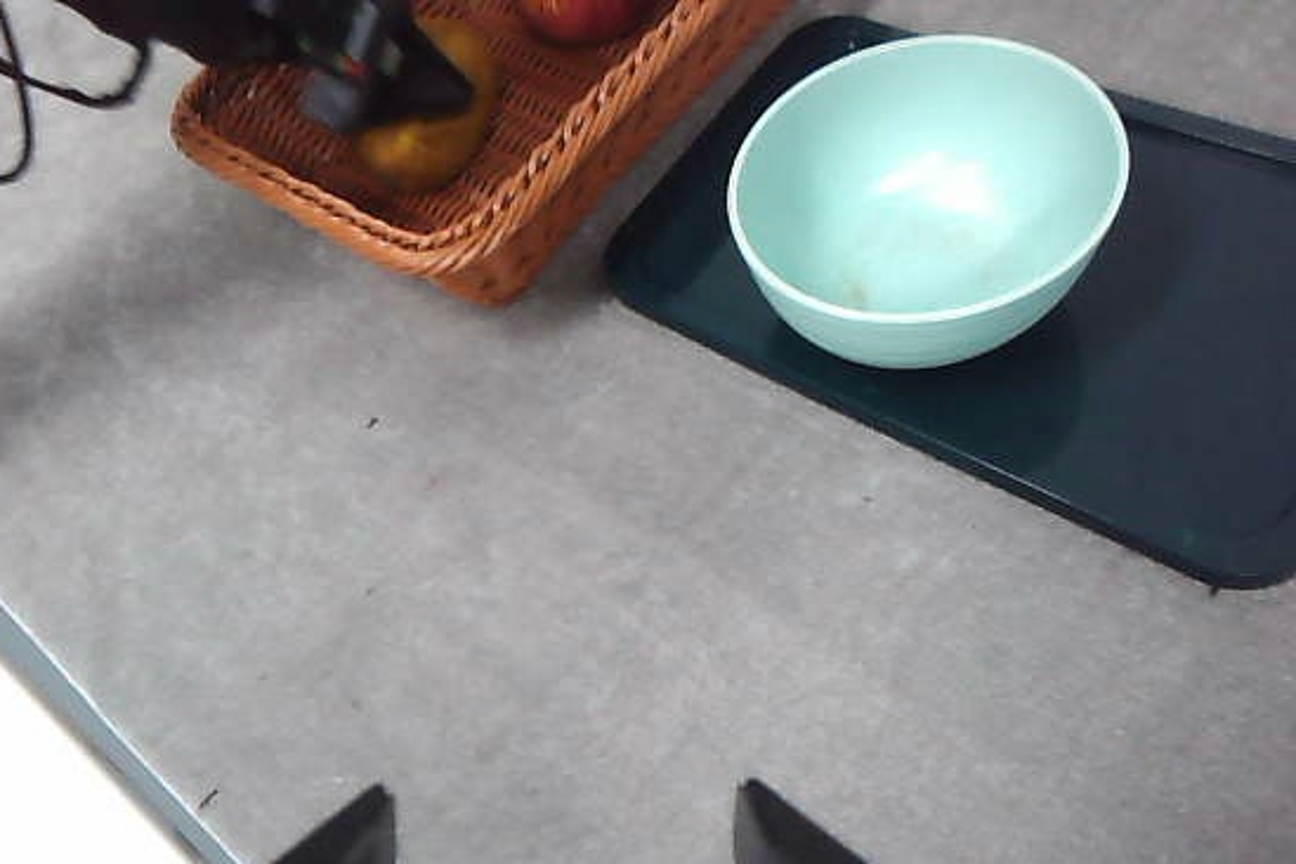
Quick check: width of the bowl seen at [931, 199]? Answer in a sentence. The bowl seen at [931, 199] is roughly 119 millimeters across.
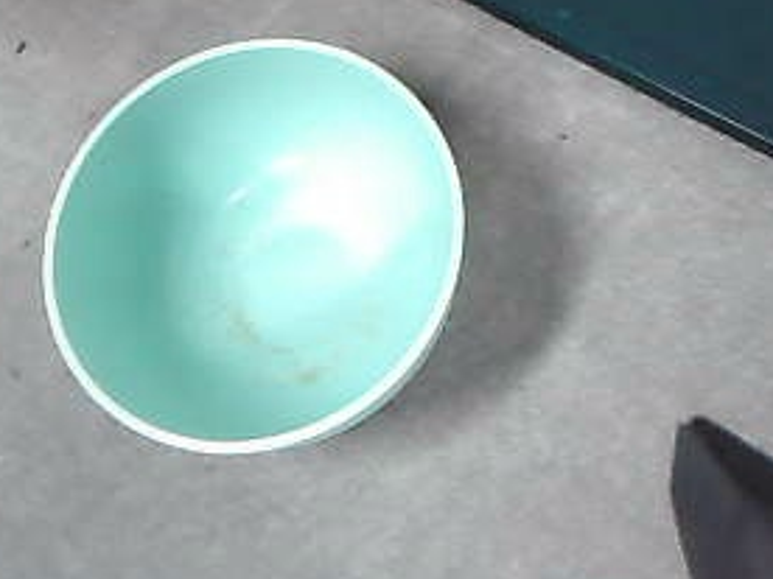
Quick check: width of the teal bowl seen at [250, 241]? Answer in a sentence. The teal bowl seen at [250, 241] is roughly 122 millimeters across.
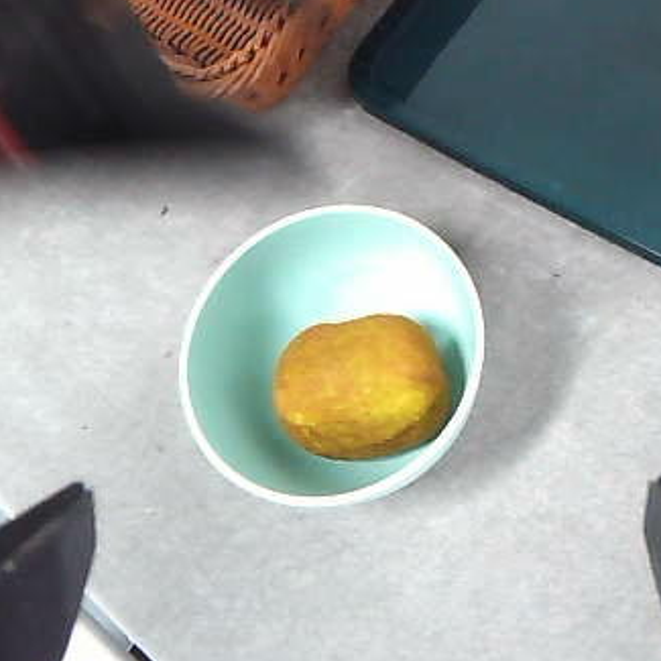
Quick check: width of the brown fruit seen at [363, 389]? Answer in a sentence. The brown fruit seen at [363, 389] is roughly 69 millimeters across.
